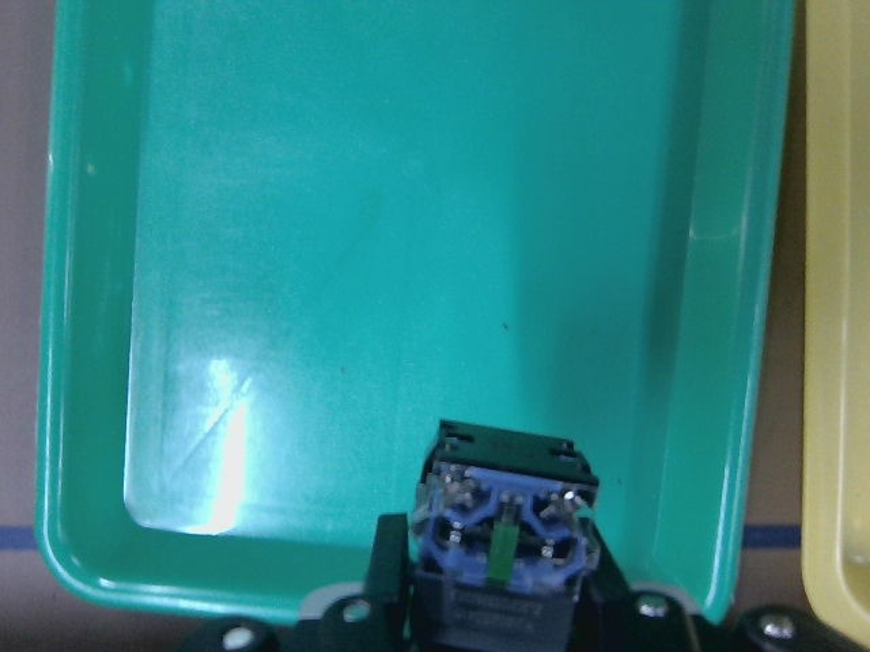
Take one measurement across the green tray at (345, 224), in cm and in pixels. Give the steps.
True size ≈ 24.9 cm
Opposite edges: (44, 310), (763, 310)
Size in the image = 763 - 44 = 719 px
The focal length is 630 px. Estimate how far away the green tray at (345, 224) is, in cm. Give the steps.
Depth = focal length · true size / size in the image = 630 · 24.9 / 719 = 21.8 cm
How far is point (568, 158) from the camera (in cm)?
23.8
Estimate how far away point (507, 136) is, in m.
0.238
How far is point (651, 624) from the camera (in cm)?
10.6
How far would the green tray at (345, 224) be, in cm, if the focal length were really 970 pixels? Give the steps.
Depth = focal length · true size / size in the image = 970 · 24.9 / 719 = 33.6 cm
